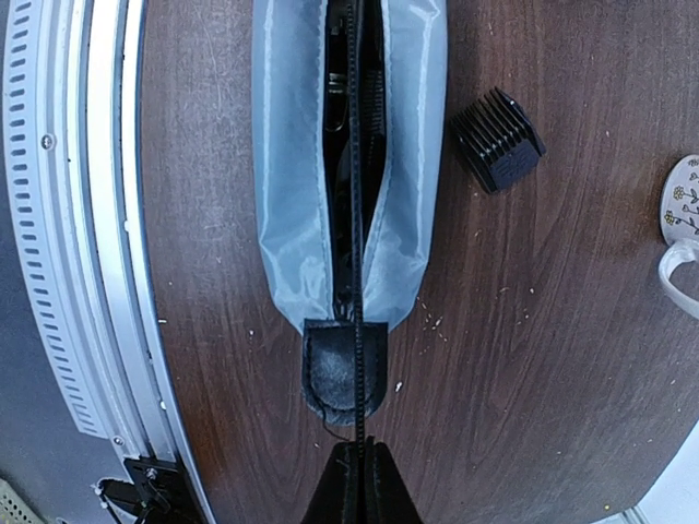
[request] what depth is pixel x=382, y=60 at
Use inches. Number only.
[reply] 4.7
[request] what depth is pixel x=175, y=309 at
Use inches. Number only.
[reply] 9.5
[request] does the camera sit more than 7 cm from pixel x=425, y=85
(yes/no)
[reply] yes
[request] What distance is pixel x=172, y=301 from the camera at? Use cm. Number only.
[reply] 23.8
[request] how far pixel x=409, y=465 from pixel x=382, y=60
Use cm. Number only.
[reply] 33.3
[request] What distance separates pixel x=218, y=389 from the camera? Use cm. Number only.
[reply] 26.7
